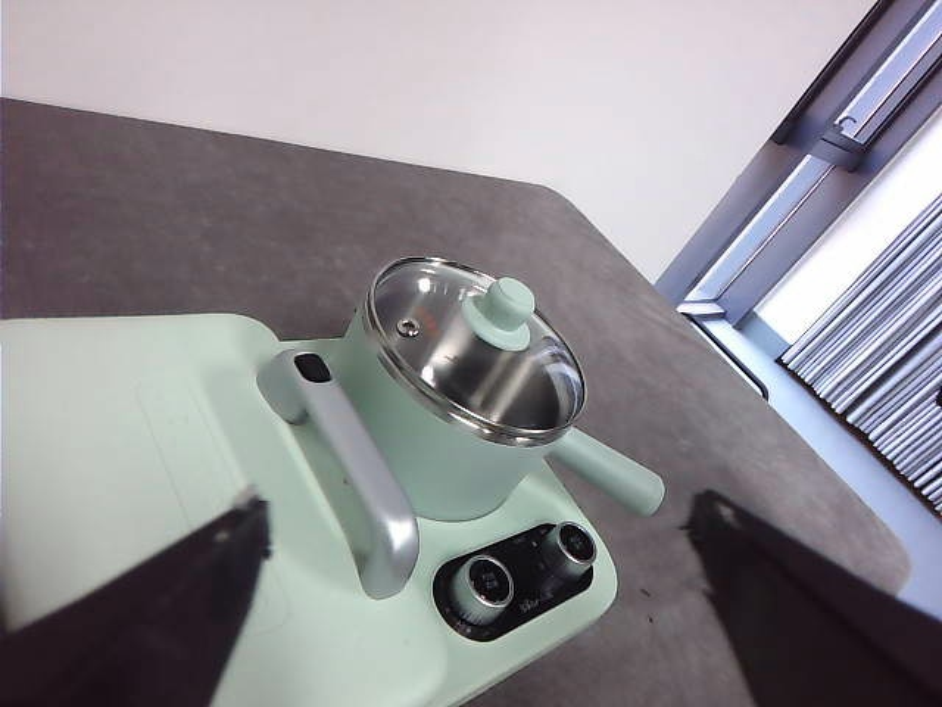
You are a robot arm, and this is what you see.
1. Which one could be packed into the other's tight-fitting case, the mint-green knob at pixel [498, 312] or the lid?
The mint-green knob
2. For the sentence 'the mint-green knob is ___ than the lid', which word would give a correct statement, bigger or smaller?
Smaller
